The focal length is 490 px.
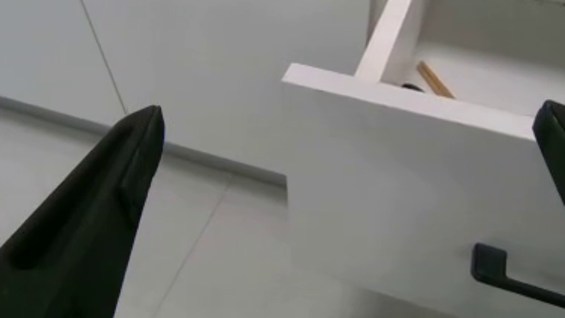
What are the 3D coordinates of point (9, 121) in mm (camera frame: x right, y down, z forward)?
(-519, -73, 975)

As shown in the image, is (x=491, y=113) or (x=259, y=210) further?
(x=259, y=210)

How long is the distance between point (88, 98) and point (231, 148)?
0.248 metres

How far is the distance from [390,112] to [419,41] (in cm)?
34.8

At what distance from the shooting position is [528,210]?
0.284 metres

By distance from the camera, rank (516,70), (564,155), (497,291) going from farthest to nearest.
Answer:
(516,70) → (497,291) → (564,155)

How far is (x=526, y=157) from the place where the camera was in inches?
10.02

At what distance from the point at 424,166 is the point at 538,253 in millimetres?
105

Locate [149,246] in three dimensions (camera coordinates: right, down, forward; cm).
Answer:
(-20.8, 13.7, 79.8)

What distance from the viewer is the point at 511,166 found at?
0.864 ft

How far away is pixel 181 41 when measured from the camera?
0.638m

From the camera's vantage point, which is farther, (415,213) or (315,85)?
(415,213)

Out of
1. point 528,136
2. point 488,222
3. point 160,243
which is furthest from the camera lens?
point 160,243

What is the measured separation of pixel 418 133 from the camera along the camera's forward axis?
0.874 ft

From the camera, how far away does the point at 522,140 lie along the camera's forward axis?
0.247 metres

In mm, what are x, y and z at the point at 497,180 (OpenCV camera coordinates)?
(124, 12, 275)

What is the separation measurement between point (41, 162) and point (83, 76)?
0.232 m

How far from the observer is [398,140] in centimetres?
27.5

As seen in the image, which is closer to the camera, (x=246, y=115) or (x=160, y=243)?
(x=246, y=115)

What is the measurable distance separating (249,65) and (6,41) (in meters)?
0.411

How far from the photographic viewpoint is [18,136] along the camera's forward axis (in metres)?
0.949

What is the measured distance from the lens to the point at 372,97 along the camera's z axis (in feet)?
0.860

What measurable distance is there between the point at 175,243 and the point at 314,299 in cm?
23.8
